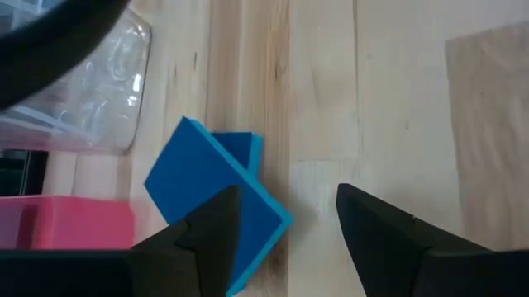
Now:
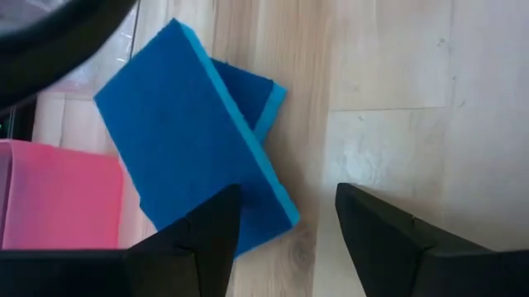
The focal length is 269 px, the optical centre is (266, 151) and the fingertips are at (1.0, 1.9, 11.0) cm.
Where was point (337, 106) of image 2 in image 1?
[295, 157]
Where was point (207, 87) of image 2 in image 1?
[213, 152]
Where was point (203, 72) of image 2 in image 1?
[210, 145]
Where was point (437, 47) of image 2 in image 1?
[351, 117]
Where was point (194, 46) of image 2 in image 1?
[202, 132]
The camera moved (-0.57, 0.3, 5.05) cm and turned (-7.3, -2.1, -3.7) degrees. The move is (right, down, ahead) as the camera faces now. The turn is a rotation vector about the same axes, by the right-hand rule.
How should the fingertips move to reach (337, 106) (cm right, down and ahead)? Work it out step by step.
Match in image 1: (295, 157)
Lens distortion: small
Without the rotation = (295, 157) rotated by (7.3, 2.1, 3.7) degrees = (306, 125)
Disparity in x = 306 − 337 = -31 px
Pixels from centre = 306 − 266 = 40 px
Depth = (focal length × move right − pixels from centre × move ahead) ÷ disparity = (269 × (-0.57) − 40 × 5.05) ÷ (-31) = (-153.33 − 202) ÷ (-31) = -355.33 ÷ (-31) = 11.5 cm
Right of the camera = (x − centre x) × depth ÷ focal length = (337 − 266) × 11.5 ÷ 269 = 3.0 cm
Down from the camera = (y − centre y) × depth ÷ focal length = (106 − 151) × 11.5 ÷ 269 = -1.9 cm
Offset = (right, down, depth) − fingertips = (3.0, -1.9, 11.5) − (1.0, 1.9, 11.0) = (2.0, -3.8, 0.5) cm
If I closed now, would that point be between the fingertips? no
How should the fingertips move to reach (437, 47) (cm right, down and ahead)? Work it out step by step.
Match in image 1: (351, 117)
Lens distortion: small
Without the rotation = (351, 117) rotated by (7.3, 2.1, 3.7) degrees = (367, 87)
Disparity in x = 367 − 437 = -70 px
Pixels from centre = 367 − 266 = 101 px
Depth = (focal length × move right − pixels from centre × move ahead) ÷ disparity = (269 × (-0.57) − 101 × 5.05) ÷ (-70) = (-153.33 − 510.05) ÷ (-70) = -663.38 ÷ (-70) = 9.5 cm
Right of the camera = (x − centre x) × depth ÷ focal length = (437 − 266) × 9.5 ÷ 269 = 6.0 cm
Down from the camera = (y − centre y) × depth ÷ focal length = (47 − 151) × 9.5 ÷ 269 = -3.7 cm
Offset = (right, down, depth) − fingertips = (6.0, -3.7, 9.5) − (1.0, 1.9, 11.0) = (5.0, -5.6, -1.5) cm
If I closed now, would that point be between the fingertips? no
